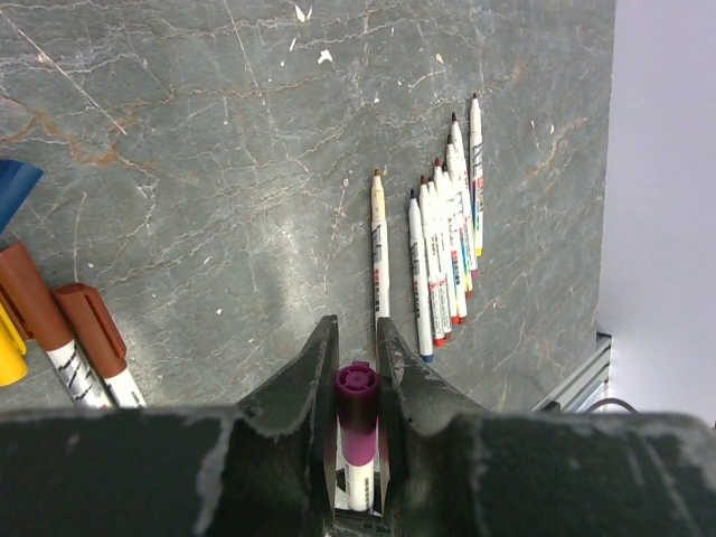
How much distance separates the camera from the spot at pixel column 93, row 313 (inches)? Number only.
6.8
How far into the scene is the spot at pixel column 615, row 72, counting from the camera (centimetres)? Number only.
60.2
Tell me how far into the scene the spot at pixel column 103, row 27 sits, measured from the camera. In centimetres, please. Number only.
17.3
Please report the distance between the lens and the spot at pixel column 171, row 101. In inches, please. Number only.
7.6
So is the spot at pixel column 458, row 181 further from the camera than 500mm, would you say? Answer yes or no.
no
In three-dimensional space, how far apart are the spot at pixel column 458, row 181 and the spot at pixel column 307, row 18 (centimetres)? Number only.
16.3
